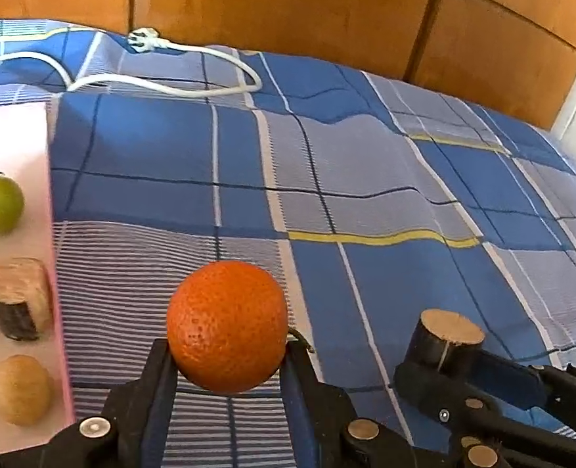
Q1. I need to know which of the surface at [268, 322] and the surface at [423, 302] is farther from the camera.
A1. The surface at [423, 302], it's more distant.

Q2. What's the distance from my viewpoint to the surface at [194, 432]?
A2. 149mm, roughly.

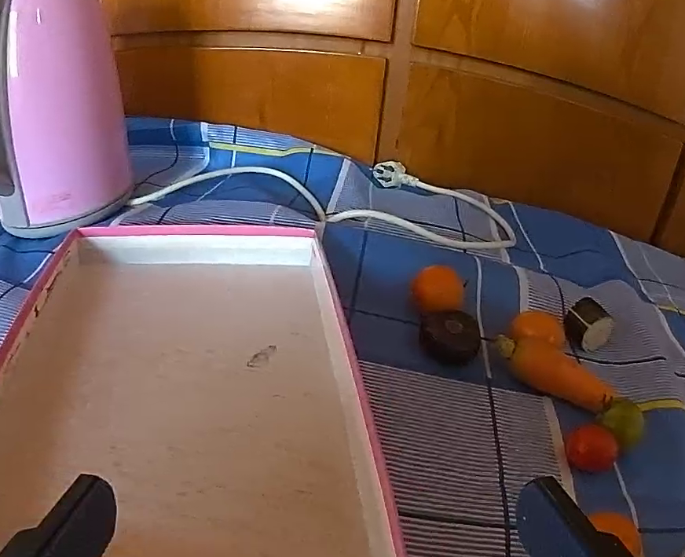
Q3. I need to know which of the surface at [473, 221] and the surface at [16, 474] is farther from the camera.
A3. The surface at [473, 221], it's more distant.

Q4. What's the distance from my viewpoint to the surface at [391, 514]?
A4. 166mm, roughly.

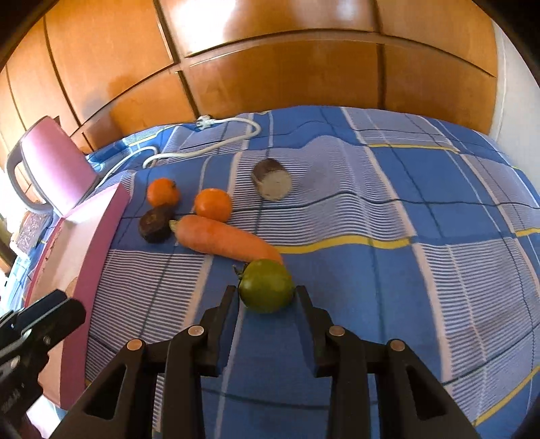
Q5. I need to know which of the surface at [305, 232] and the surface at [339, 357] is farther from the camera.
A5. The surface at [305, 232], it's more distant.

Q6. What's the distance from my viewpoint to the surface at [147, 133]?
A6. 388mm, roughly.

